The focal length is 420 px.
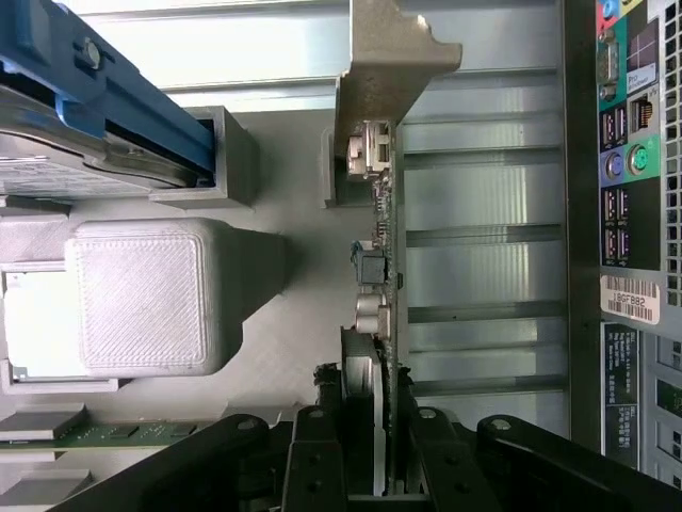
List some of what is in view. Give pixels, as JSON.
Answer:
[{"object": "gpu", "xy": [383, 244]}]

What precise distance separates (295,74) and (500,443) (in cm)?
19.0

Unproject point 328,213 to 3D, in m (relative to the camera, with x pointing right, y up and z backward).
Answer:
(-0.006, 0.024, -0.211)

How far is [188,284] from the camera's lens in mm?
72

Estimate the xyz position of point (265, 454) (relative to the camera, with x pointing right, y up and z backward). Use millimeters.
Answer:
(-17, -45, -98)

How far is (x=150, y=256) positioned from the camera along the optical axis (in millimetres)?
72

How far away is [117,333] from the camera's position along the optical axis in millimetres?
73

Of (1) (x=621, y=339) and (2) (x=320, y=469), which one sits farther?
(1) (x=621, y=339)

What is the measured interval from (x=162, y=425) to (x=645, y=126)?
0.258 m

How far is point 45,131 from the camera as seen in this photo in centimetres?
8.9

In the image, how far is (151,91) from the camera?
0.118 m

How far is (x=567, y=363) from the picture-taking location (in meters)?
0.215

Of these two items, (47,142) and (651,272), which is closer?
(47,142)

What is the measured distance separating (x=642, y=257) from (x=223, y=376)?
0.657ft

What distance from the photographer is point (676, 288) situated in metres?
0.156

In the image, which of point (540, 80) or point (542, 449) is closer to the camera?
point (542, 449)

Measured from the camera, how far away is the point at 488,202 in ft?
0.704

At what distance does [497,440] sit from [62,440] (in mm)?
199
